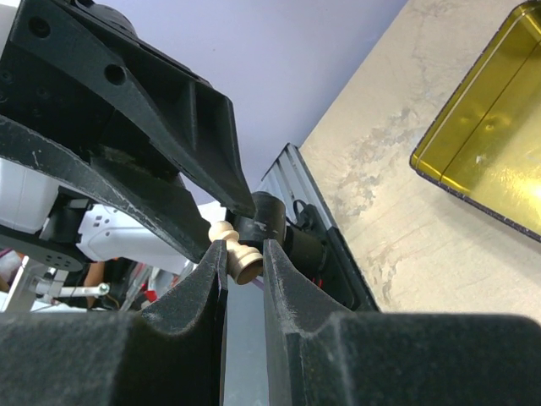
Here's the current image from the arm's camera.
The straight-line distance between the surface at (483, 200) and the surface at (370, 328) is 14.3 inches.
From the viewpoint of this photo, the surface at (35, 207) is 15.1 inches away.
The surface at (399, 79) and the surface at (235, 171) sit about 17.1 inches from each other.
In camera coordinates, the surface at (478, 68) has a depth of 13.8 inches.
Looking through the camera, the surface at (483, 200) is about 13.6 inches away.
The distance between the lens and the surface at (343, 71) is 25.8 inches.
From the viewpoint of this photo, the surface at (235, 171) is 6.8 inches away.
